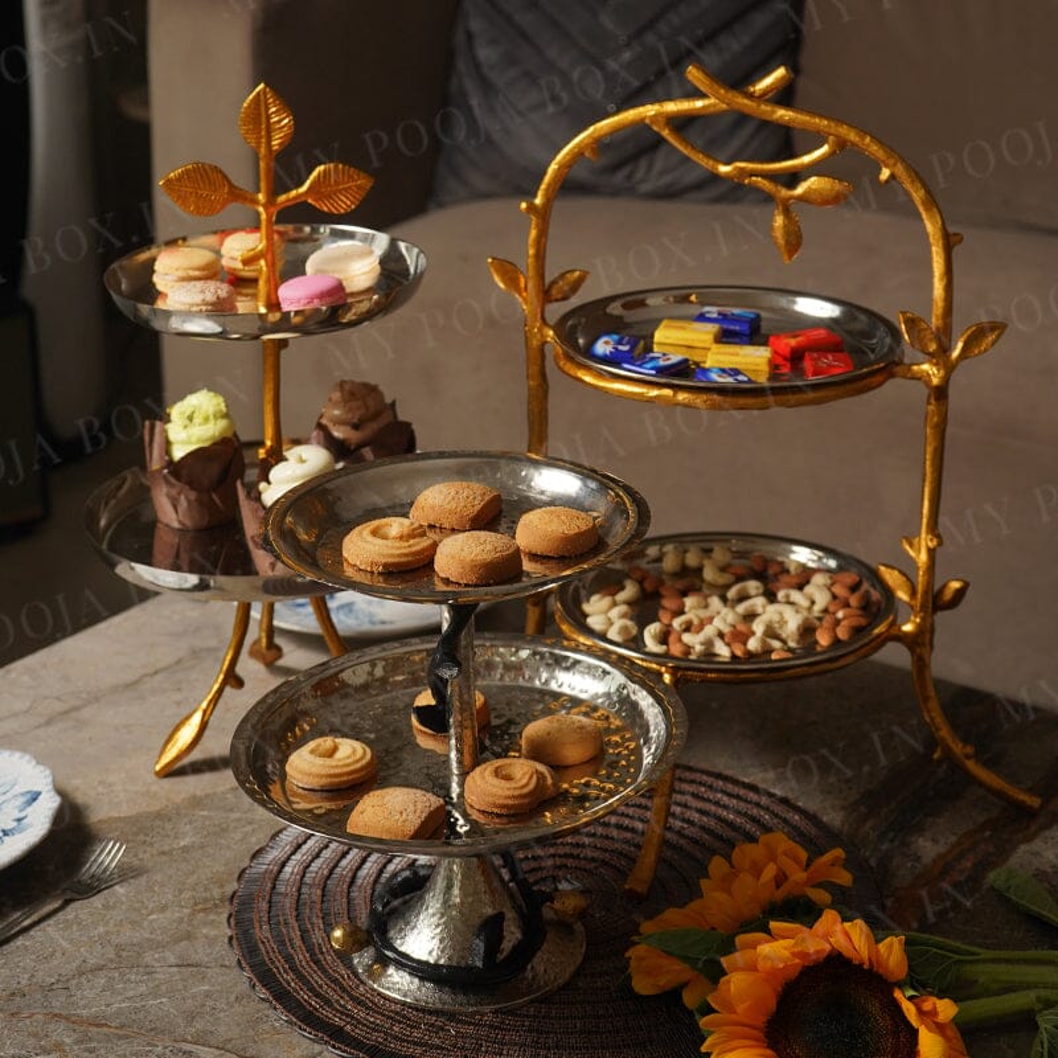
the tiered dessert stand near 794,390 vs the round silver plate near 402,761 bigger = tiered dessert stand
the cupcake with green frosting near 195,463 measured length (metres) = 0.1
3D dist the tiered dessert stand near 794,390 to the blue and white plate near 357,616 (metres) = 0.4
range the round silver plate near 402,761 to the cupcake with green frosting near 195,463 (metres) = 0.3
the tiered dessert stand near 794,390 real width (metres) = 0.3
